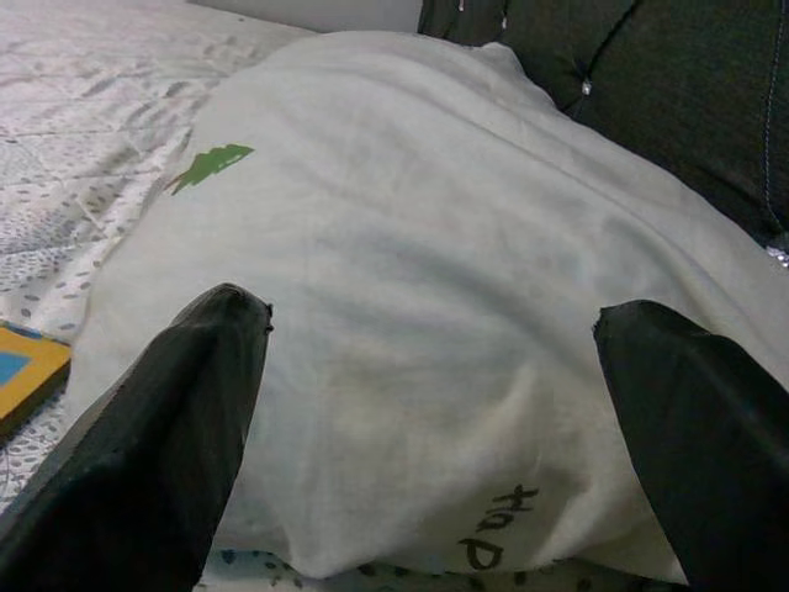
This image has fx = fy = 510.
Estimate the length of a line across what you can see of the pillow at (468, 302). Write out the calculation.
Physical size ≈ 25.6 cm
Edges: (299, 570), (580, 126)
Apparent size = √((580 - 299)² + (570 - 126)²) = 525 px
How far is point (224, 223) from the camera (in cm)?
22.0
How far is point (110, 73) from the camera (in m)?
0.720
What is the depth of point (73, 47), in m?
0.776
